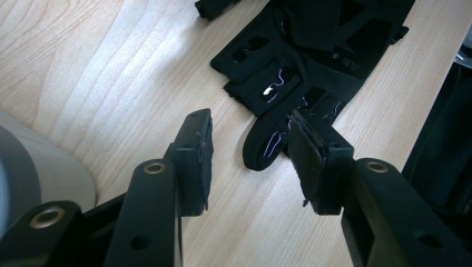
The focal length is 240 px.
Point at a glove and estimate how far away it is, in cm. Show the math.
Position in the image: (297, 62)
Edge pixels: (260, 14), (348, 101)
Apparent size = sqrt((348 - 260)**2 + (101 - 14)**2) = 124 px
Real size ~ 9.3 cm
Depth = focal length * real size / apparent size = 240 * 9.3 / 124 = 18.0 cm
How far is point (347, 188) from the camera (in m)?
0.079
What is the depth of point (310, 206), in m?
0.173
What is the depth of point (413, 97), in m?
0.205
